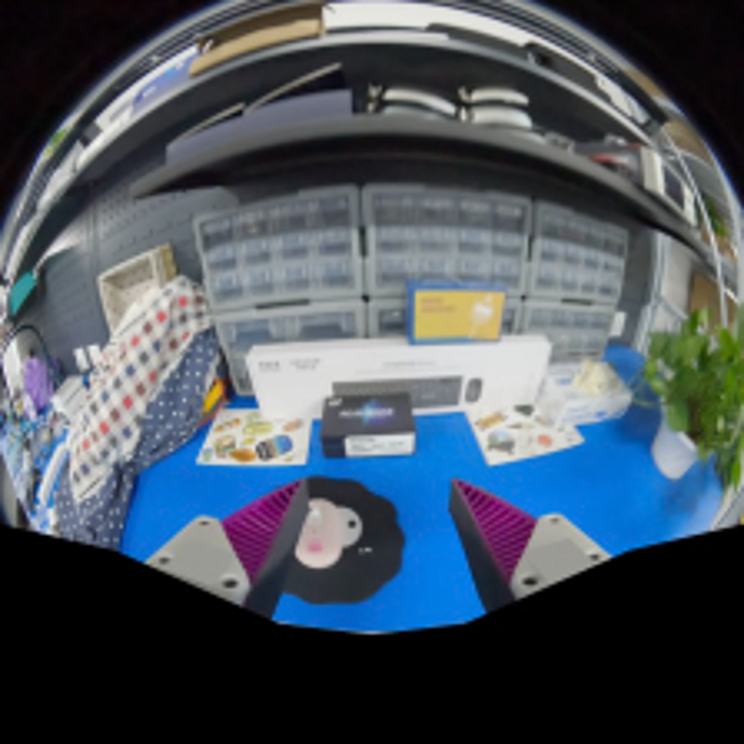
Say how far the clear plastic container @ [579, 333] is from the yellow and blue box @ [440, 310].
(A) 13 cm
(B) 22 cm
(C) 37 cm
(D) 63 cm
C
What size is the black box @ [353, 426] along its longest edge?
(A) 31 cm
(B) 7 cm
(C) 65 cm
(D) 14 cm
D
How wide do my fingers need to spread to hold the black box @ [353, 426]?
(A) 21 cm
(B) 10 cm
B
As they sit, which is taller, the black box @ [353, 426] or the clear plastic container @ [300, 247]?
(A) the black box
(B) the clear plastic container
B
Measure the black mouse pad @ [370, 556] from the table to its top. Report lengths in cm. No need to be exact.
3 cm
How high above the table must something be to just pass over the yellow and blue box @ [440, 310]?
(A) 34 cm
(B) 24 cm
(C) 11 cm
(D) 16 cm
B
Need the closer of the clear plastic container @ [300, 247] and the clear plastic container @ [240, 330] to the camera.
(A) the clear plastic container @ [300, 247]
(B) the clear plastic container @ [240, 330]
A
